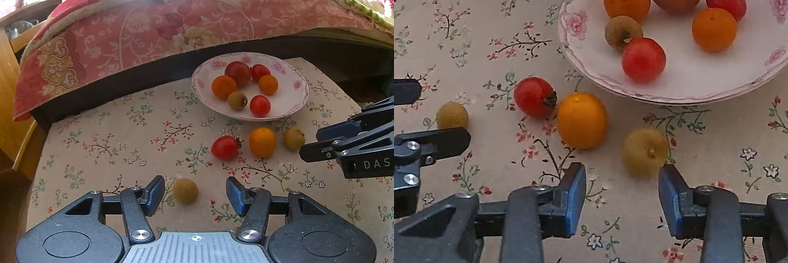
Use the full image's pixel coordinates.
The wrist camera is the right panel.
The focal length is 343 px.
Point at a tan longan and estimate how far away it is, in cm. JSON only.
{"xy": [451, 116], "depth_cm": 22.4}
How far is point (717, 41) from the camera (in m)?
0.229
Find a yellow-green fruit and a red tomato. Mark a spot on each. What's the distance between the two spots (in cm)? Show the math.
Yellow-green fruit: pixel (645, 150), depth ~ 18.6 cm
Red tomato: pixel (536, 95), depth ~ 22.3 cm
Offset across the image ~ 7.6 cm
Depth offset = 22.3 - 18.6 = 3.7 cm
Distance = sqrt(offset across the image**2 + depth offset**2) = sqrt(7.6**2 + 3.7**2) = 8.5 cm
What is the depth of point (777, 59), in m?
0.199
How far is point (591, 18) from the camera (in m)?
0.269
